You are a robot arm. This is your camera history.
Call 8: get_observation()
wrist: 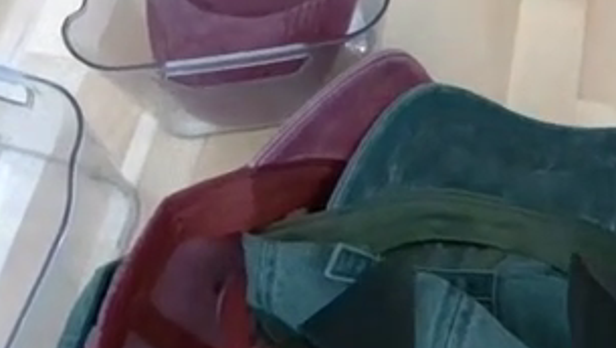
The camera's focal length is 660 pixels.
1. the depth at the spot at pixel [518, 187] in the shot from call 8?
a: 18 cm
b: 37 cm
b: 37 cm
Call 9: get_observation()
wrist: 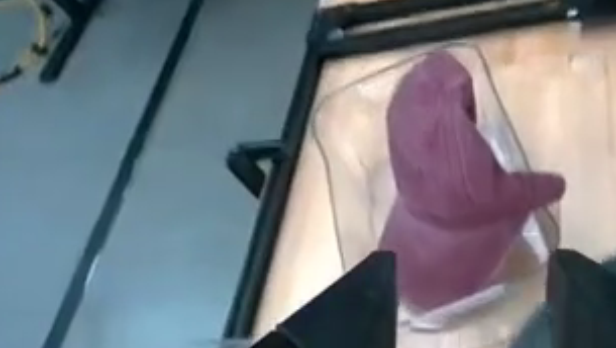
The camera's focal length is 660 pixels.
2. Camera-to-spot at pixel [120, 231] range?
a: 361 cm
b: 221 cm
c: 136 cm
b: 221 cm
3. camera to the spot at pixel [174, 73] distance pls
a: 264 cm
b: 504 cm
a: 264 cm
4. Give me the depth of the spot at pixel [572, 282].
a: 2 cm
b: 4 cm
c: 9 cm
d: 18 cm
c: 9 cm
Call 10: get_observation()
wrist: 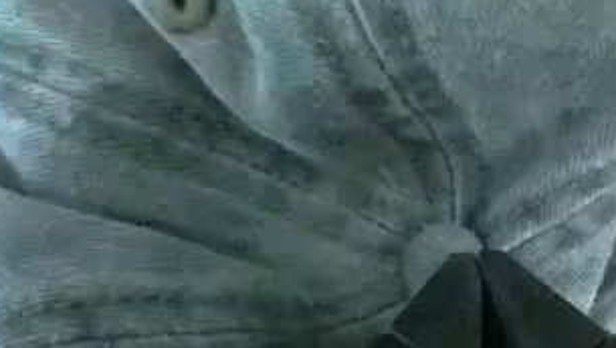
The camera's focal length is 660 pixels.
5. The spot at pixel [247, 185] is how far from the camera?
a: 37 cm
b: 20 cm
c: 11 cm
c: 11 cm
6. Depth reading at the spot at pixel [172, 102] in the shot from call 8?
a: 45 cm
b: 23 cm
a: 45 cm
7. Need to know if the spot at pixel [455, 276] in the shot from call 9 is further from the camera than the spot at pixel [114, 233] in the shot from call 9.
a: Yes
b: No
b: No
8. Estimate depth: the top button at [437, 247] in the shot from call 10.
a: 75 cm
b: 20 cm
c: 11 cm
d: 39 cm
c: 11 cm
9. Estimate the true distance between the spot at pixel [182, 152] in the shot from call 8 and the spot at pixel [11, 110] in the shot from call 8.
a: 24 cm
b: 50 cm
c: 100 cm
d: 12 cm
d: 12 cm
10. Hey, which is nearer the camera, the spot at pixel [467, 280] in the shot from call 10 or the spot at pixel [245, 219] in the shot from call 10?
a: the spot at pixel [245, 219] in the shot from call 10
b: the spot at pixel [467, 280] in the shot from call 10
b: the spot at pixel [467, 280] in the shot from call 10
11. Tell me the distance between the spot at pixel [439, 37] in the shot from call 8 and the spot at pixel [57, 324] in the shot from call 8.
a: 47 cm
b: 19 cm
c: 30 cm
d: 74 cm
c: 30 cm
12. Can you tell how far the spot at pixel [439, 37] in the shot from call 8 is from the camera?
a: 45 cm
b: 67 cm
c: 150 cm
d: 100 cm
a: 45 cm
